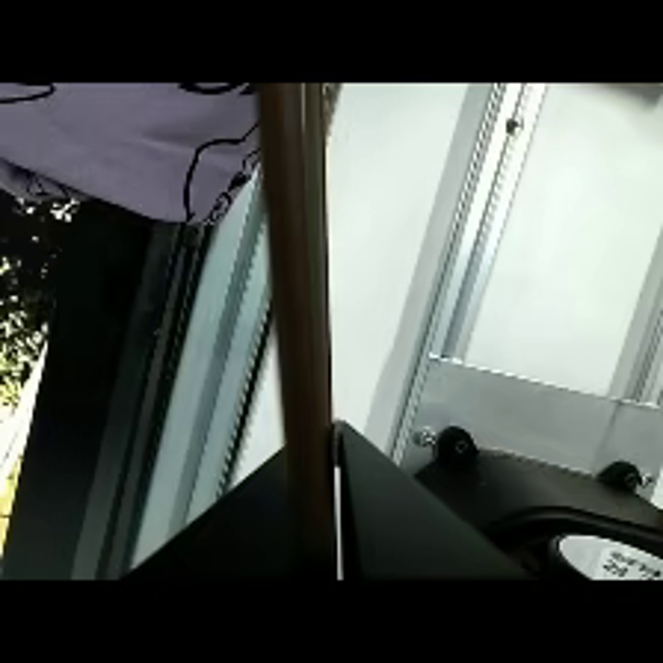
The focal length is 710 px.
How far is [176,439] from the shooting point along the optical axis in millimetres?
358

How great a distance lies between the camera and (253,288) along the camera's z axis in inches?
13.80

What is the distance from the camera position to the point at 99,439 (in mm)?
351

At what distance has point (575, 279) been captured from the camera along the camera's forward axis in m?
0.377

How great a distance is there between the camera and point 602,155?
0.366 m

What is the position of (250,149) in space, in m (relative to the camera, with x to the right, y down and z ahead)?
(-0.025, -0.083, 0.305)

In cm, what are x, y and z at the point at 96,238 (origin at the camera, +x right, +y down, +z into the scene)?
(-9.9, -4.9, 33.1)

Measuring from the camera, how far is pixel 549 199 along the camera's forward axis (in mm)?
365

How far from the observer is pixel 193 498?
0.364 metres

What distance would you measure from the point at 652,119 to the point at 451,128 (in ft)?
0.360

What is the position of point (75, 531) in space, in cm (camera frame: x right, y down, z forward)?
(-11.7, 9.5, 35.7)

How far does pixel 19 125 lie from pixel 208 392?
14.9cm

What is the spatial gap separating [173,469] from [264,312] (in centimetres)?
9.2

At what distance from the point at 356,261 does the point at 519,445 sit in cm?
13.5

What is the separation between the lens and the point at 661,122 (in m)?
0.368

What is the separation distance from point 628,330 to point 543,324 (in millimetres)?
52

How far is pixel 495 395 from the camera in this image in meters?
0.377

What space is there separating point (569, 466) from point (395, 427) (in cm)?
10.3
